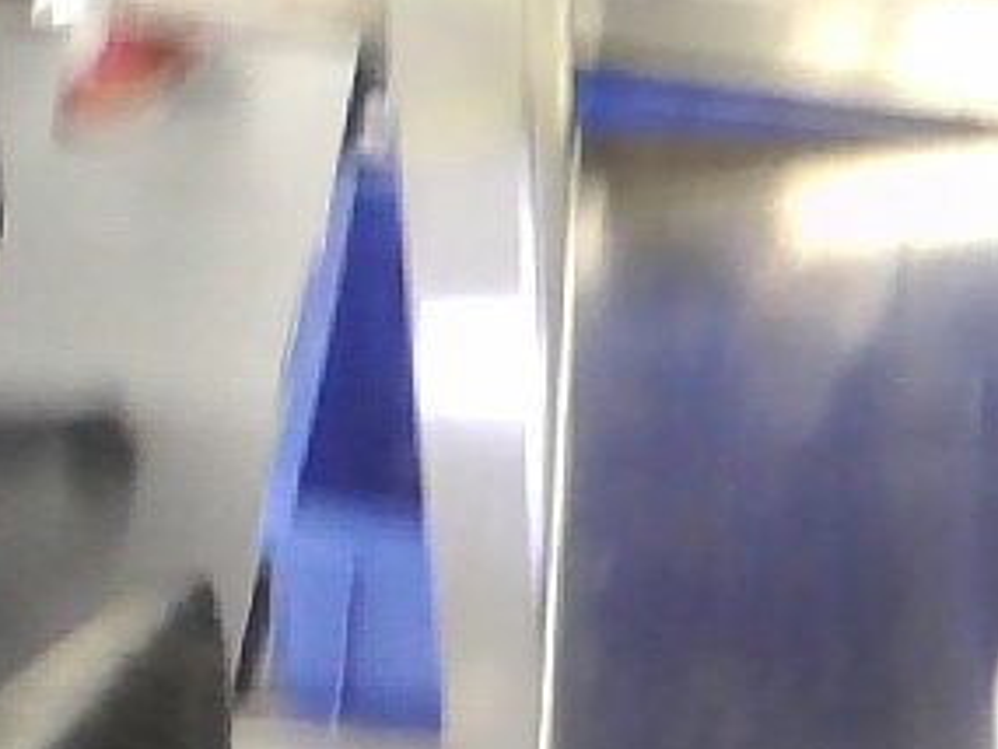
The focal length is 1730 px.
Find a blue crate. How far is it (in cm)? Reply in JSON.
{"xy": [344, 540], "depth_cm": 86.7}
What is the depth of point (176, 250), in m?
1.83
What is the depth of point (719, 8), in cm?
63.5
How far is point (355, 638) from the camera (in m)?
0.92
